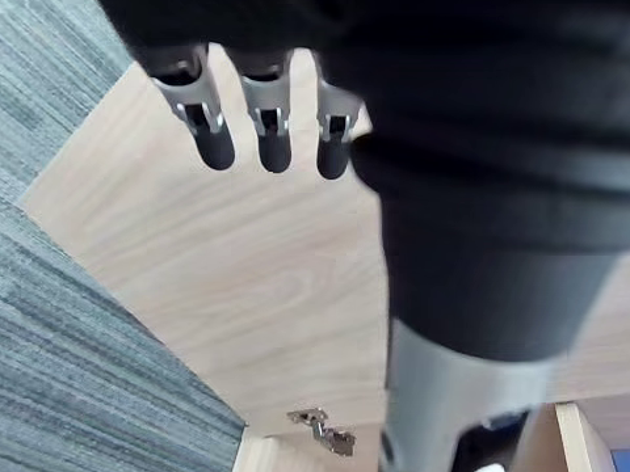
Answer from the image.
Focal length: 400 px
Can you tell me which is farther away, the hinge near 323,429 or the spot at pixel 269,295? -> The hinge near 323,429 lies farther out.
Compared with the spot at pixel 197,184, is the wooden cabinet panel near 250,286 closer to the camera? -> no
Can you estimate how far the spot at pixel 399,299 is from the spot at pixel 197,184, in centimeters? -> The distance is about 27.8cm.
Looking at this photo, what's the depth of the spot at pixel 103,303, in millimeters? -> It's about 518mm away.
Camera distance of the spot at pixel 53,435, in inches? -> I'd say 16.9in.
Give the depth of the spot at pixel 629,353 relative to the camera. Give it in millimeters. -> About 269mm from the camera.
